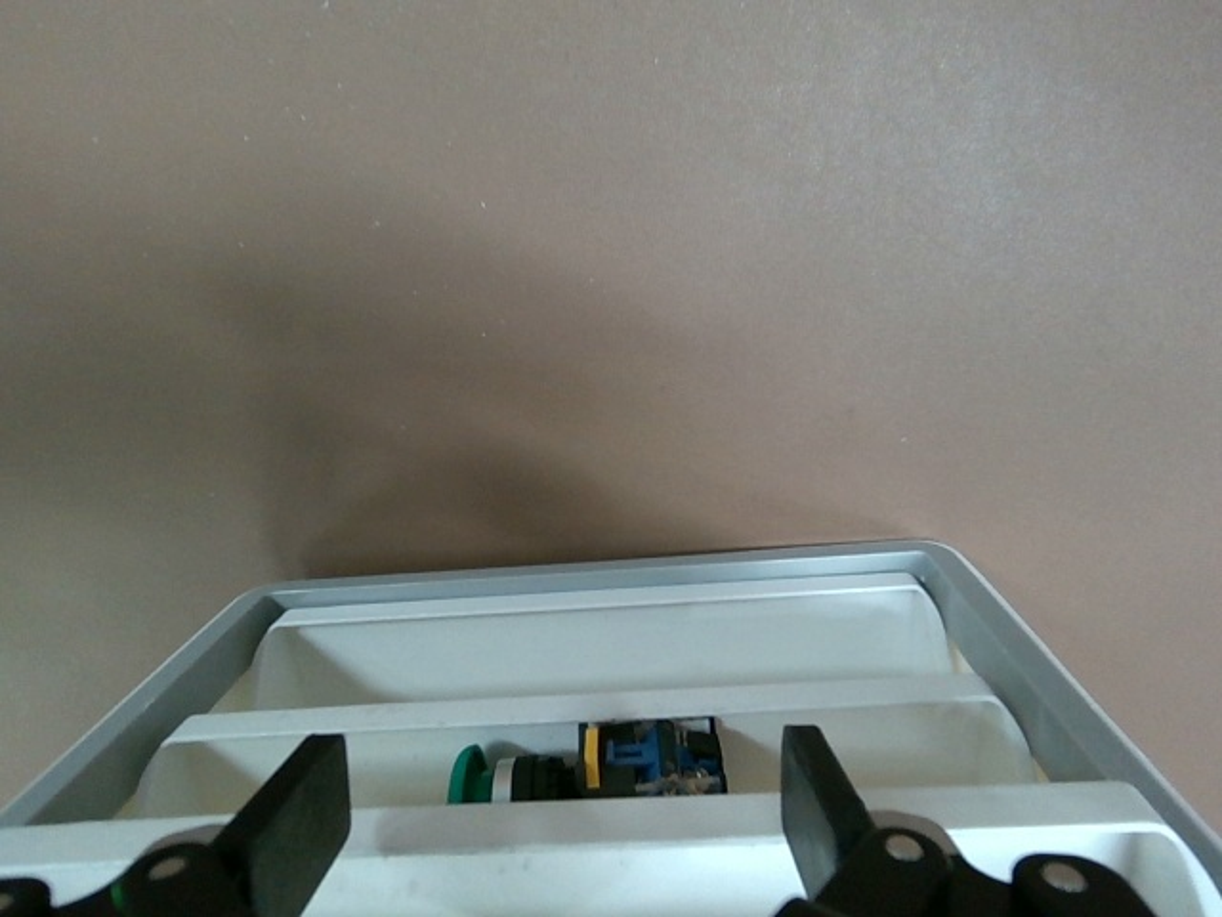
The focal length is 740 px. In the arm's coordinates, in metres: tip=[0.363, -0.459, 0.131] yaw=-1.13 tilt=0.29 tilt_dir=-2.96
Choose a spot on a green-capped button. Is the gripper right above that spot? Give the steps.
Green-capped button: at (575, 768)
Spot straight below the gripper: (616, 501)
Error right in the picture ≈ -0.004 m
Error up in the picture ≈ -0.034 m
Picture right, in the arm's axes = (cos(yaw), sin(yaw)) = (cos(-1.13), sin(-1.13)) = (0.427, -0.904)
Picture up, in the arm's axes = (-sin(yaw), cos(yaw)) = (0.904, 0.427)
Move = error right × picture right + error up × picture up = -0.004 × (0.427, -0.904) + (-0.034) × (0.904, 0.427) = (-0.032, -0.011) m
Goal = tip + move = (0.363, -0.459) + (-0.032, -0.011) = (0.331, -0.470) m
Distance to move = √((-0.032)² + (-0.011)²) = 0.034 m
Lined up (within 0.02 m)? 0.034 ≥ 0.02, so no
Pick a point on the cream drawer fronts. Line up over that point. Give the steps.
Cream drawer fronts: at (590, 660)
Spot straight below the gripper: (616, 501)
Error right in the picture ≈ -0.008 m
Error up in the picture ≈ -0.054 m
Picture right, in the arm's axes = (cos(yaw), sin(yaw)) = (cos(-1.13), sin(-1.13)) = (0.427, -0.904)
Picture up, in the arm's axes = (-sin(yaw), cos(yaw)) = (0.904, 0.427)
Move = error right × picture right + error up × picture up = -0.008 × (0.427, -0.904) + (-0.054) × (0.904, 0.427) = (-0.052, -0.016) m
Goal = tip + move = (0.363, -0.459) + (-0.052, -0.016) = (0.311, -0.475) m
Distance to move = √((-0.052)² + (-0.016)²) = 0.054 m
Lined up already (within 0.02 m)? 0.054 ≥ 0.02, so no
